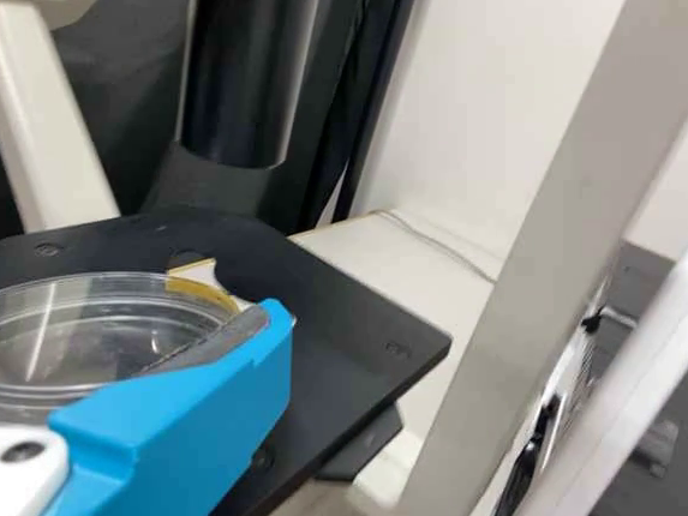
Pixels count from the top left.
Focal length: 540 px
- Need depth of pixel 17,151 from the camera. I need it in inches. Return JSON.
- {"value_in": 11.3}
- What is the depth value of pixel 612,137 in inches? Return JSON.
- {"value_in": 5.0}
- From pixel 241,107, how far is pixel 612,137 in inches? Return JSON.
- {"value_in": 4.8}
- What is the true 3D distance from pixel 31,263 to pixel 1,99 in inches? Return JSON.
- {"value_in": 4.5}
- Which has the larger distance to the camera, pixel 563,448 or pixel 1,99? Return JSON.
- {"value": "pixel 1,99"}
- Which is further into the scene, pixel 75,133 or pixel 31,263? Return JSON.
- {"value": "pixel 75,133"}
